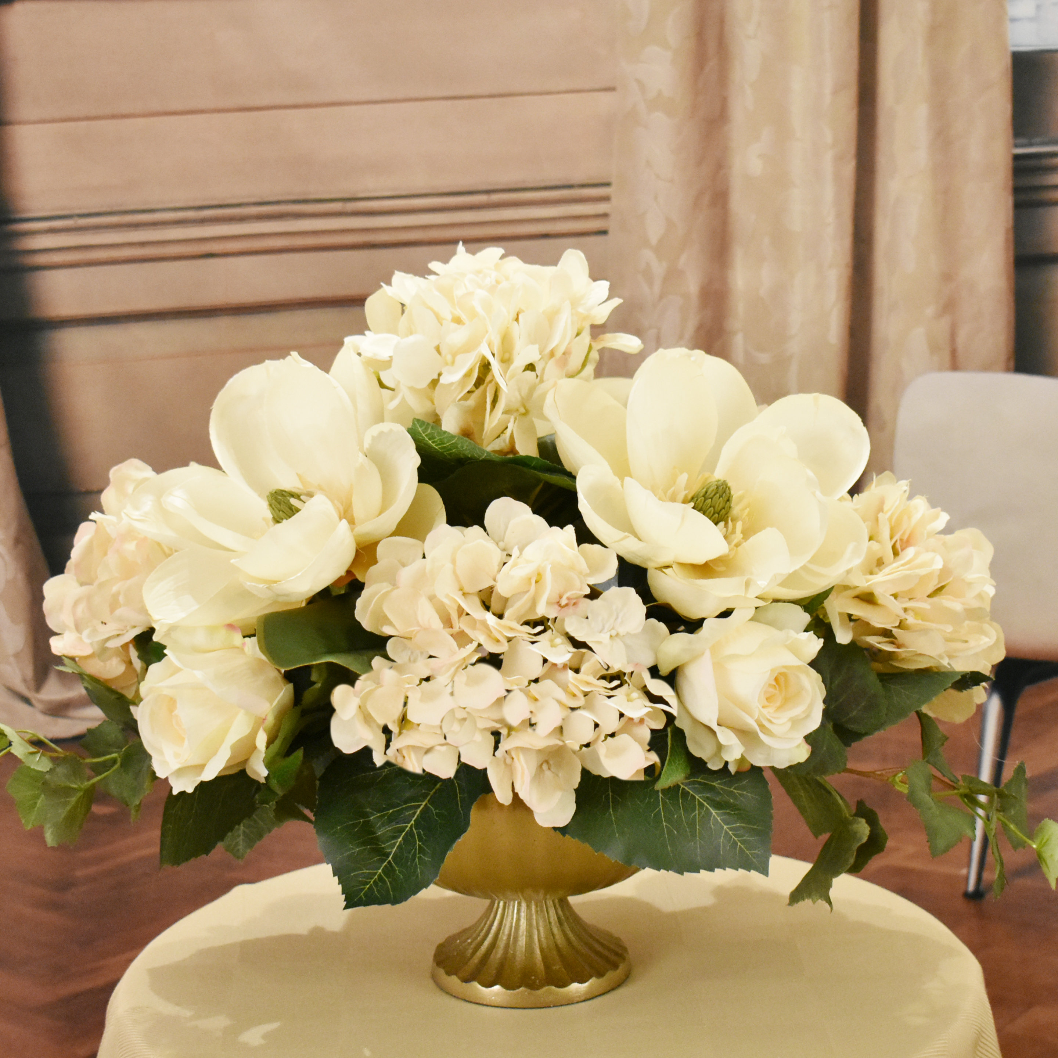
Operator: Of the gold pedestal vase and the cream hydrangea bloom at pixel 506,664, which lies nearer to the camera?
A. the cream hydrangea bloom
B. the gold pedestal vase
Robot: A. the cream hydrangea bloom
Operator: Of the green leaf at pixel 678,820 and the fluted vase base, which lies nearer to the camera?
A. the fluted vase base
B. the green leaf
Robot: B. the green leaf
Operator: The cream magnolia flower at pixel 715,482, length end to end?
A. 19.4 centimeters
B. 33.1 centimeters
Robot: A. 19.4 centimeters
